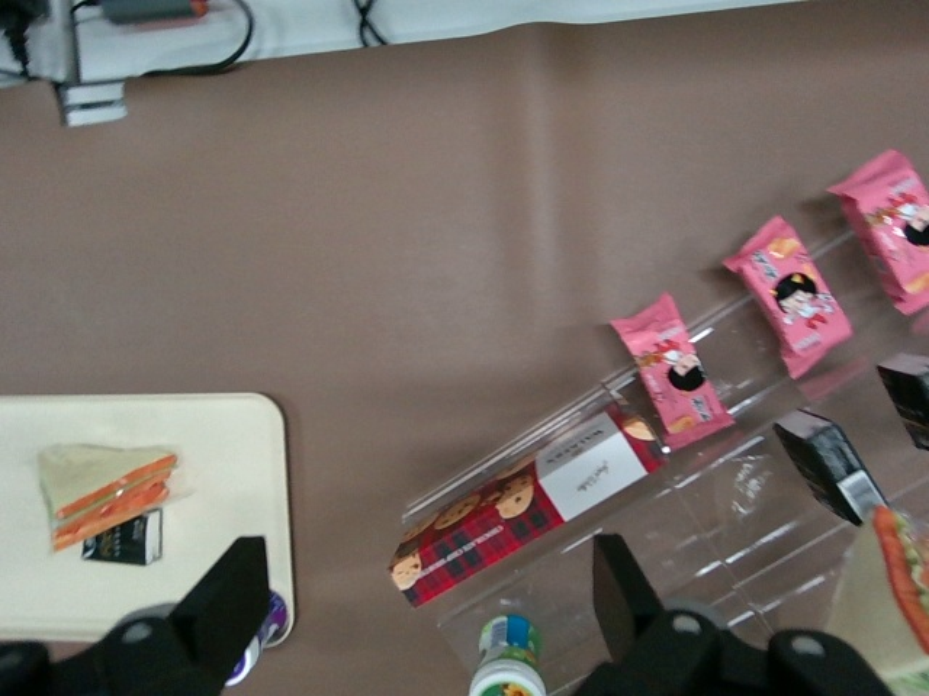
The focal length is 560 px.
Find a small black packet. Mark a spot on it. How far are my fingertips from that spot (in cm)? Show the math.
Where the fingertips would meet: at (435, 540), depth: about 15.5 cm
Small black packet: at (817, 445), depth: about 37.7 cm
Ahead = object depth - fingertip depth = 37.7 - 15.5 = 22.2 cm
Right of the fingertips: about 24.6 cm
Down from the fingertips: about 1.3 cm
Distance = sqrt(ahead^2 + right^2 + down^2) = sqrt(22.2^2 + 24.6^2 + 1.3^2) = 33.2 cm
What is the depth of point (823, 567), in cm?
52.0
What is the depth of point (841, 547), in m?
0.516
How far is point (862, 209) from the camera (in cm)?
43.9
